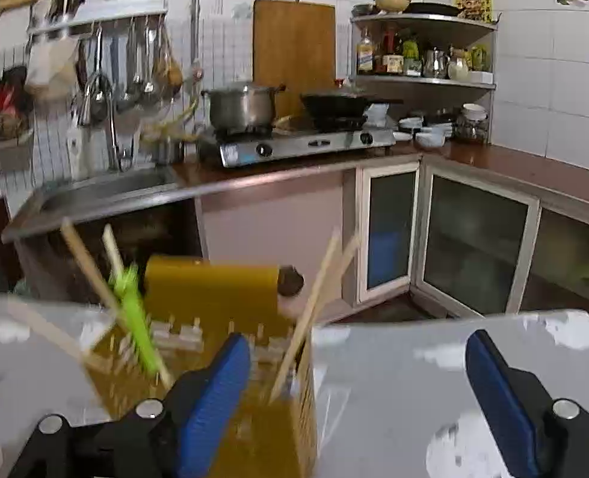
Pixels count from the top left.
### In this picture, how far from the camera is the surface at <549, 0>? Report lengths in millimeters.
About 1126 mm.

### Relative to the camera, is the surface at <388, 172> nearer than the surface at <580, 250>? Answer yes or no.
No.

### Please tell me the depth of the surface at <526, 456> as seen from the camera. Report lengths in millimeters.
About 56 mm.

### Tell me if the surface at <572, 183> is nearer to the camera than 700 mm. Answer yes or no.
No.

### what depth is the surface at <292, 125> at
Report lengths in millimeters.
About 1496 mm.

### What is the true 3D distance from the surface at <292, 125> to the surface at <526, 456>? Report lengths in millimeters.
About 1531 mm.

